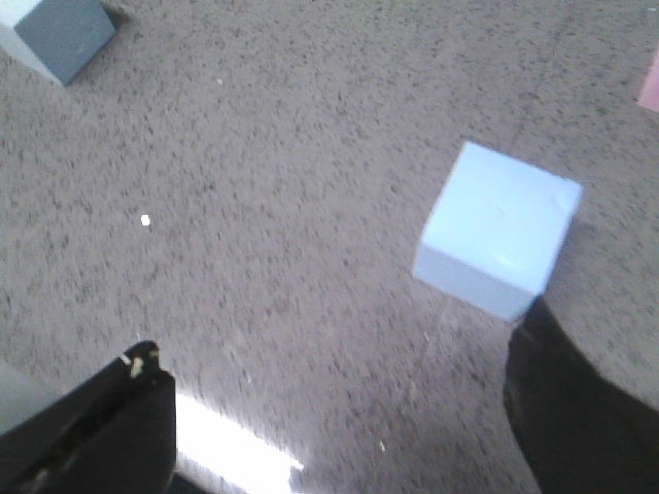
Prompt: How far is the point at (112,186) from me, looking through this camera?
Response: 34.0 cm.

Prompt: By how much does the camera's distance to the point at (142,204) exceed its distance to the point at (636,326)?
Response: 5.3 cm.

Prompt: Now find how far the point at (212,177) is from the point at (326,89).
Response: 10.1 cm.

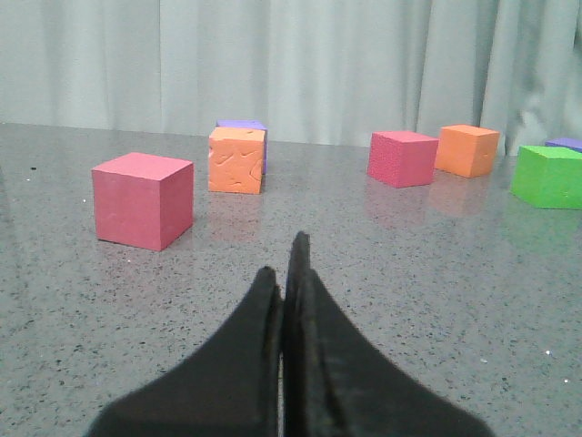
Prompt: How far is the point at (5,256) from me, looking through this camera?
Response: 34.2 cm.

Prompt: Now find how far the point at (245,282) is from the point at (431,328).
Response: 13.2 cm.

